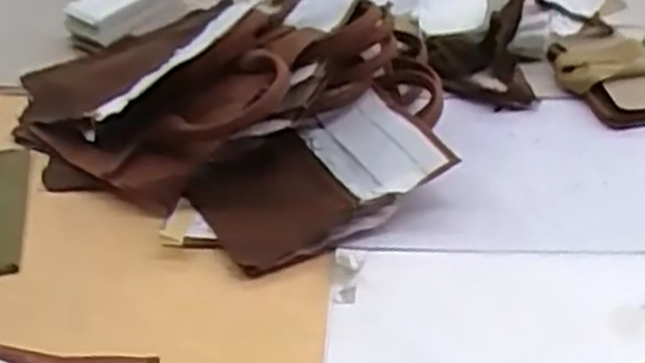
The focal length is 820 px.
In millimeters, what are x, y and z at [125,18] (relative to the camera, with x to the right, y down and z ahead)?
(-233, -191, 1016)

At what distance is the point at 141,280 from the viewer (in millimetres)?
723

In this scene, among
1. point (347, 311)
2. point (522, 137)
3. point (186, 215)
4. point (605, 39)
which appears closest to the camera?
point (347, 311)

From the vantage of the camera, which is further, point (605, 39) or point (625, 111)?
point (605, 39)

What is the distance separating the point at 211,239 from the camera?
28.62 inches

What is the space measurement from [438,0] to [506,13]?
10.3cm

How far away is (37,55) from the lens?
3.336 ft

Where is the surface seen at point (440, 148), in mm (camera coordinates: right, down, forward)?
(112, -30, 779)

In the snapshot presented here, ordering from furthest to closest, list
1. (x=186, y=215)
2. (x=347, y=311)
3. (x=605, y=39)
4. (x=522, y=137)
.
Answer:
(x=605, y=39)
(x=522, y=137)
(x=186, y=215)
(x=347, y=311)

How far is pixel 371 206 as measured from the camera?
73.7cm

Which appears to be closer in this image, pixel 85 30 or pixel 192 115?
pixel 192 115

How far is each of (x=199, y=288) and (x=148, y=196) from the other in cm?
12.5

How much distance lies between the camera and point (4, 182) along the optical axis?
81.9 cm

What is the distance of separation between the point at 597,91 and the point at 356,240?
12.86 inches

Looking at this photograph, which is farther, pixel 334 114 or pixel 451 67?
pixel 451 67

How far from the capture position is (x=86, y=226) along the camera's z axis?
2.536 feet

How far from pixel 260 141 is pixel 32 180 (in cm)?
22.7

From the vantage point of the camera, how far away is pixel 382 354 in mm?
657

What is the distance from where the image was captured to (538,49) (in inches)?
37.46

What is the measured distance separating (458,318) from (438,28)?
44.5cm

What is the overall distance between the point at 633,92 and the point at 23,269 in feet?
2.057

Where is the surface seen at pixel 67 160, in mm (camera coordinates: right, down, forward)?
(-249, -19, 829)

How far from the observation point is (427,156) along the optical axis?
2.540 feet
